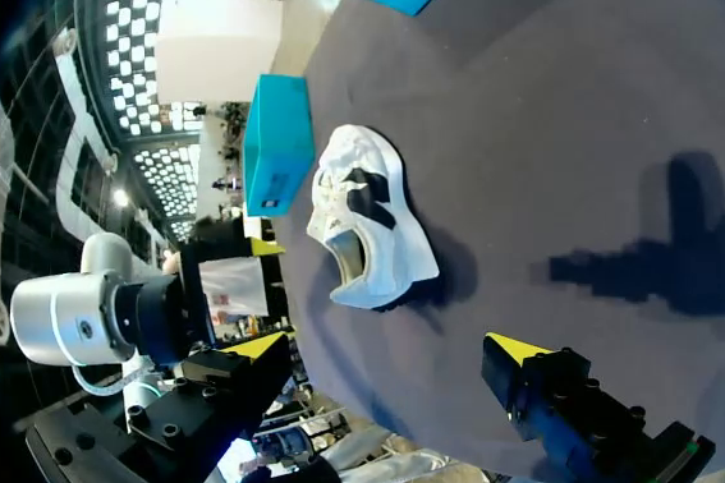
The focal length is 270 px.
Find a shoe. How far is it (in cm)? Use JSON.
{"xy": [362, 220], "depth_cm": 30.4}
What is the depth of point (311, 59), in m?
0.623
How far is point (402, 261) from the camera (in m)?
0.310
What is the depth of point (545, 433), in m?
0.051
